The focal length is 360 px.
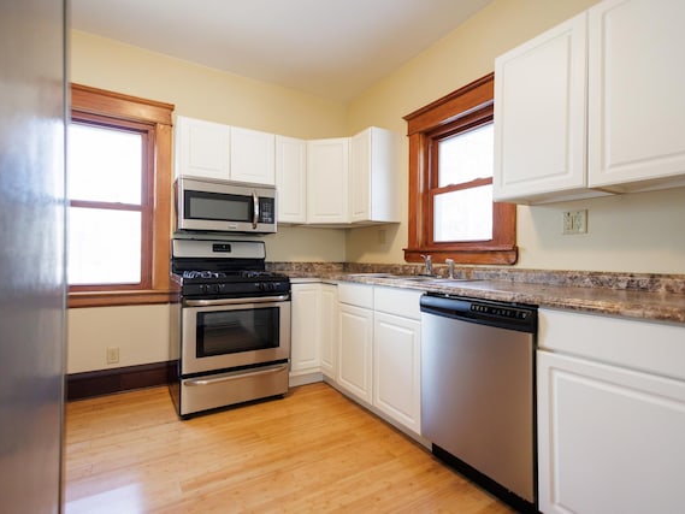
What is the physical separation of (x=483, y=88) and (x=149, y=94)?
2434 millimetres

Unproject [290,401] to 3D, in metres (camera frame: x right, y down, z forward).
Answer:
(-0.36, 1.00, 2.48)

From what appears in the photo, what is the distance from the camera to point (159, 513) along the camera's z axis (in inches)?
55.0

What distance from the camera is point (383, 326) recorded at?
2.10 meters

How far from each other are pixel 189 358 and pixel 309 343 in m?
0.89

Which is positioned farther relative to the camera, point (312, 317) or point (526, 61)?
point (312, 317)

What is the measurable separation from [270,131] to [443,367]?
8.44ft

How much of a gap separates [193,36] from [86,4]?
2.07ft

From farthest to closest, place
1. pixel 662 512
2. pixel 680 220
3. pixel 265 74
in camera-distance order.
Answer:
pixel 265 74 → pixel 680 220 → pixel 662 512

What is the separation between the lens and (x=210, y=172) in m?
2.71

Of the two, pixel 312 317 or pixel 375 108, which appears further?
pixel 375 108

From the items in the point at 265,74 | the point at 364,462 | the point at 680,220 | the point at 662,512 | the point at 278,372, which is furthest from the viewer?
the point at 265,74

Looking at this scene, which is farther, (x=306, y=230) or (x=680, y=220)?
(x=306, y=230)

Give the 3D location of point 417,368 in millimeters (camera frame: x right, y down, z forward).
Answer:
(386, 578, 1844)

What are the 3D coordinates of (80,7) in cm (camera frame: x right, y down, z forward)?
(-167, -159, 227)

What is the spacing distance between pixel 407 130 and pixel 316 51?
0.93 metres

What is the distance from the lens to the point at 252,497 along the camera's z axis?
4.91 ft

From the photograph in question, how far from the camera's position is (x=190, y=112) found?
291 centimetres

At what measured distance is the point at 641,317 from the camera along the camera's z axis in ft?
3.47

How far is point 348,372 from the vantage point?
2426 mm

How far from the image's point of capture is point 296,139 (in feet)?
10.5

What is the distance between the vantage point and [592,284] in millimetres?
1691

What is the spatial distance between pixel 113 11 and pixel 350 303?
2.46 metres
